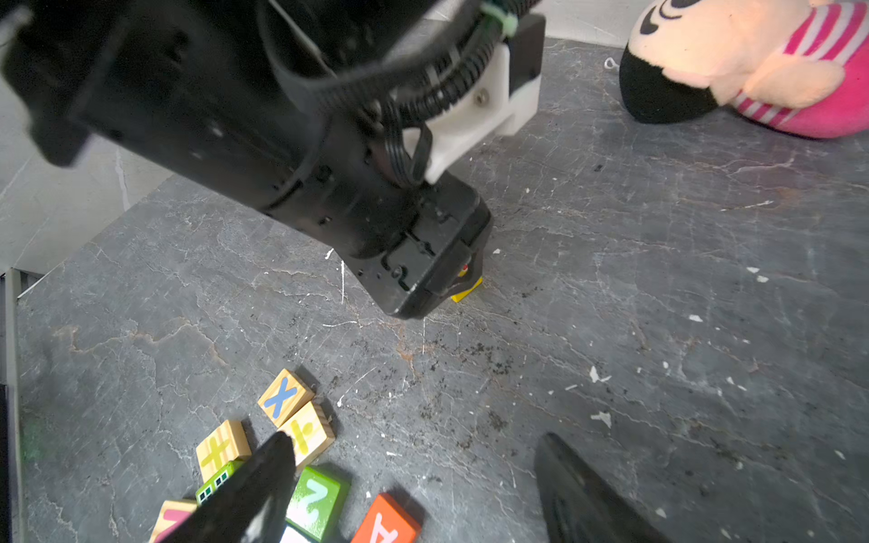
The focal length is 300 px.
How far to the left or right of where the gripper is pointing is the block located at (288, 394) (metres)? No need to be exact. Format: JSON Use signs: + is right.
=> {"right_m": -0.10}
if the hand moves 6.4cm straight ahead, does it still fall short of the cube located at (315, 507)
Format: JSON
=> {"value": false}
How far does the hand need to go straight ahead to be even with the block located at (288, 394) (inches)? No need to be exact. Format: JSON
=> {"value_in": 4}
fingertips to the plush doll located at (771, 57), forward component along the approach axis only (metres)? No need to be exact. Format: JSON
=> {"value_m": 0.20}
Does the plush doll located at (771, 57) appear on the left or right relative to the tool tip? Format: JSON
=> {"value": "right"}
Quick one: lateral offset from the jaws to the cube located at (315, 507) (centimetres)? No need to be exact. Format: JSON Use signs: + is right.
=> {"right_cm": -7}
